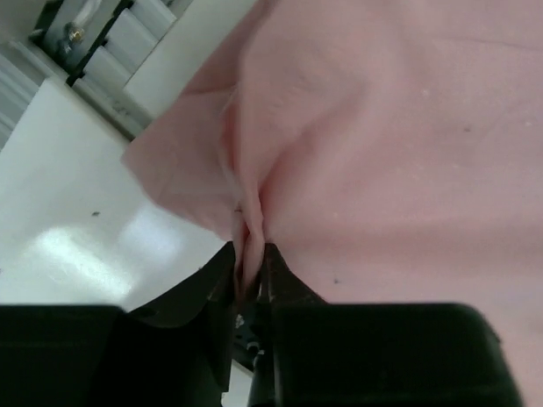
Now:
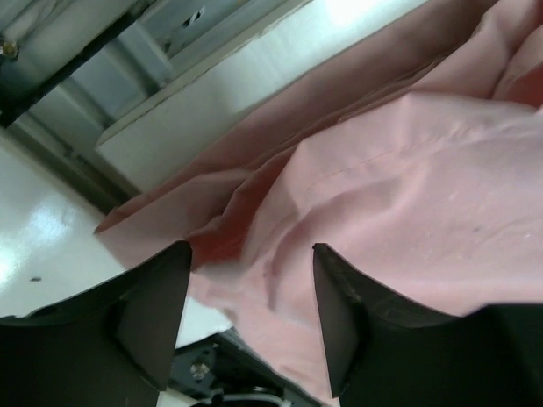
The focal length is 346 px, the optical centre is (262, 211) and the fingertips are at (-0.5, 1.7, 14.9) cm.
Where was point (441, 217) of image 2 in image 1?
[422, 122]
